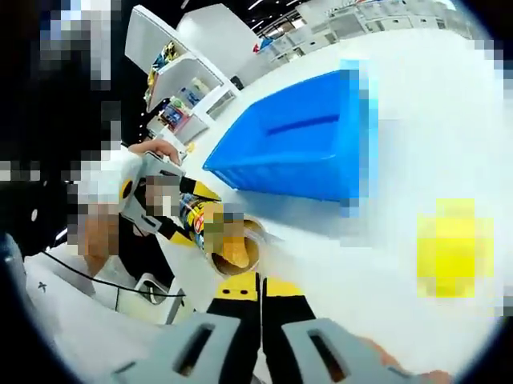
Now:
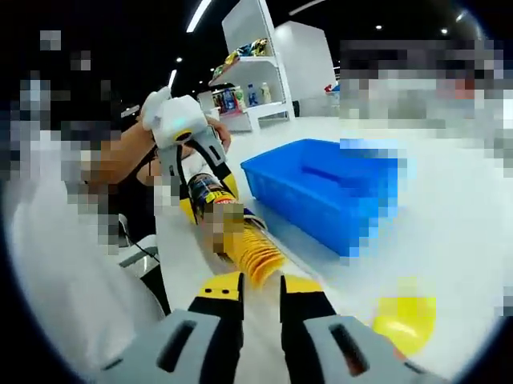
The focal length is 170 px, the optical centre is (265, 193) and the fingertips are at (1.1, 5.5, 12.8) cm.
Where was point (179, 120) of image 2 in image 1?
[113, 182]
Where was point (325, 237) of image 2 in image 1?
[319, 193]
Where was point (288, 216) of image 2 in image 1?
[273, 190]
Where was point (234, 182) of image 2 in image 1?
[206, 188]
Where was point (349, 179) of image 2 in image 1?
[319, 117]
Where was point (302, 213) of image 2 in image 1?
[283, 181]
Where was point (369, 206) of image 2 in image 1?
[353, 134]
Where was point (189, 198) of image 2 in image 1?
[178, 230]
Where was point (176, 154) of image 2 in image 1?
[138, 201]
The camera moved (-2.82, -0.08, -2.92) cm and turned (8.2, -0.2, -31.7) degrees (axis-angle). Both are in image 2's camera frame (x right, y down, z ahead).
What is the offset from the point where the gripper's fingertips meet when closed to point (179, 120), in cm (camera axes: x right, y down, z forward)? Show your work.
In image 1: (113, 182)
Lens distortion: too large to triangulate
Estimated depth ≈ 16.4 cm
Right of the camera ≈ -10.0 cm
Down from the camera ≈ -8.5 cm
Offset = (right, down, depth) - fingertips = (-10.0, -8.5, 16.4) - (1.1, 5.5, 12.8) = (-11.1, -14.0, 3.6) cm
Between the fingers? no
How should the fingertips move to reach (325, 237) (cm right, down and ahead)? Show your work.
In image 1: (319, 193)
Lens distortion: too large to triangulate
Estimated depth ≈ 18.5 cm
Right of the camera ≈ 6.9 cm
Down from the camera ≈ 5.1 cm
Offset = (right, down, depth) - fingertips = (6.9, 5.1, 18.5) - (1.1, 5.5, 12.8) = (5.8, -0.4, 5.7) cm
Between the fingers? no
